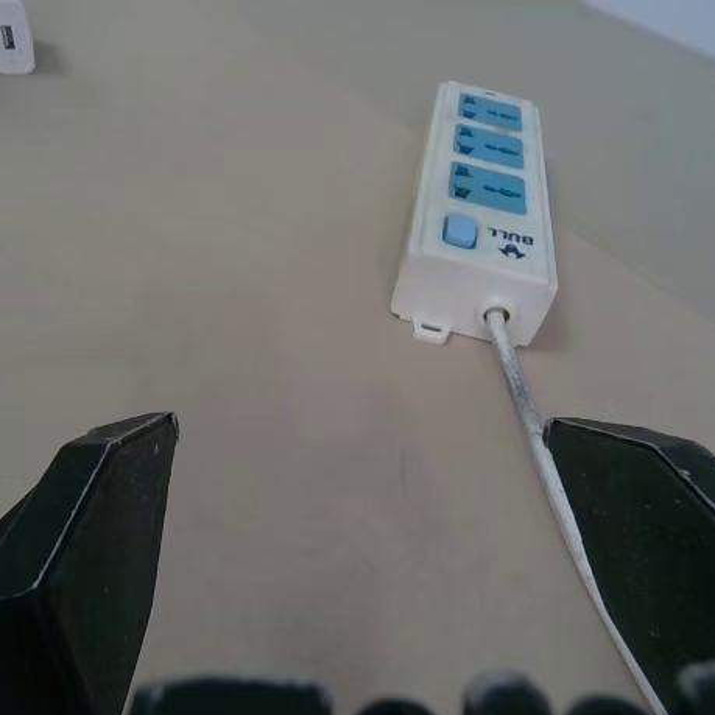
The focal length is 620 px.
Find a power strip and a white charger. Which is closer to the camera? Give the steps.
Power strip: at (482, 256), depth ≈ 22.9 cm
White charger: at (10, 53), depth ≈ 33.1 cm
Comparison: 22.9 < 33.1
Closer: power strip
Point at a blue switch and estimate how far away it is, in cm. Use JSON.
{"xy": [460, 226], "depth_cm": 23.3}
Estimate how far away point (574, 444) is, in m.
0.095
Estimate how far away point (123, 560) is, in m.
0.075
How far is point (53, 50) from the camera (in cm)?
36.7
